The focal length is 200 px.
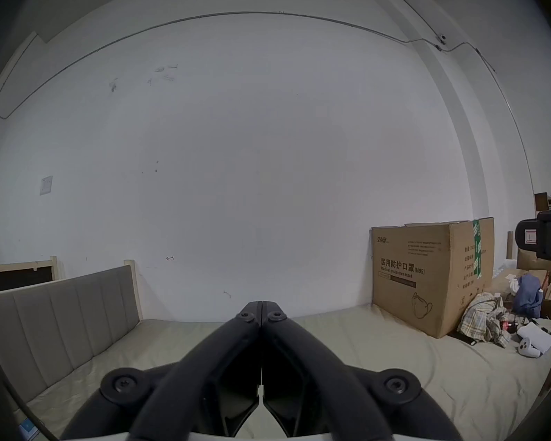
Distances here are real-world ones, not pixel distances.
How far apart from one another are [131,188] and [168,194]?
0.950 ft

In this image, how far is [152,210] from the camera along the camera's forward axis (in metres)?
1.047

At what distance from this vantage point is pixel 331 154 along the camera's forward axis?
47.06 inches

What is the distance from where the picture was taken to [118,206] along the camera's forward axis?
1.015 m

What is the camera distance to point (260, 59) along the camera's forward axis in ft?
3.912

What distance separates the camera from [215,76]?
3.760 ft

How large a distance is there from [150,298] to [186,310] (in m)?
0.257

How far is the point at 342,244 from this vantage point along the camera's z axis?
1168 mm

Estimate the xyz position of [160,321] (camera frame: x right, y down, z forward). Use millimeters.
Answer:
(-694, 630, 964)

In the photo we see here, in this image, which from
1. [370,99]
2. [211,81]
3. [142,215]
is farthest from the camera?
[370,99]

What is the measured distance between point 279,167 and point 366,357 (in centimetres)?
106.8

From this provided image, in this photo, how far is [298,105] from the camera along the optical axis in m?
1.196

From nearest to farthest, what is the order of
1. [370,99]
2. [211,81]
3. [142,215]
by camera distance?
1. [142,215]
2. [211,81]
3. [370,99]

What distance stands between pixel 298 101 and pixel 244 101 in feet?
1.214

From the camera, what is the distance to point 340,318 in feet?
3.271

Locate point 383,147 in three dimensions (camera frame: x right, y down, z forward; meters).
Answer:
(0.792, -0.526, 1.241)

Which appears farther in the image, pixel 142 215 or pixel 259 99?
pixel 259 99

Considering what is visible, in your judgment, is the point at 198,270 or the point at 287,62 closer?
the point at 198,270

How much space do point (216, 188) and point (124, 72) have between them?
4.950 feet

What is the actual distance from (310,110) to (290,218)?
760mm

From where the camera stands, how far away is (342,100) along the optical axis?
1.233m

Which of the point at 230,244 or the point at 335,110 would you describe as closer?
the point at 230,244

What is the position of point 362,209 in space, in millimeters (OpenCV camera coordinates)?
(564, -70, 1197)
